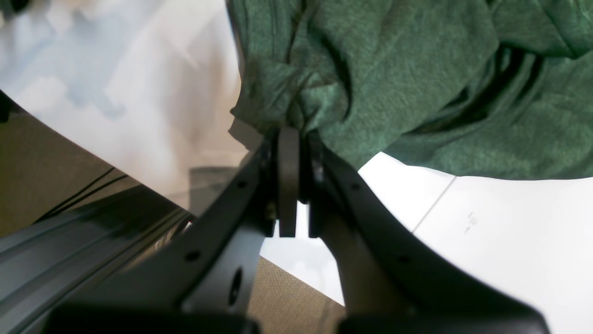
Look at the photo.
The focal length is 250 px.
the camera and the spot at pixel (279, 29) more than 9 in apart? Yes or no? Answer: no
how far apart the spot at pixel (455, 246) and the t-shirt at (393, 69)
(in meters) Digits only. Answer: 0.157
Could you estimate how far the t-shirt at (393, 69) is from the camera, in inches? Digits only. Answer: 6.0
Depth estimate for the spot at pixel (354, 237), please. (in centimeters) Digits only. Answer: 6.8
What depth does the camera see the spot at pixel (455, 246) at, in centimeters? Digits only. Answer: 21.2
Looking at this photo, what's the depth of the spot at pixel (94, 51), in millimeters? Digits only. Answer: 182
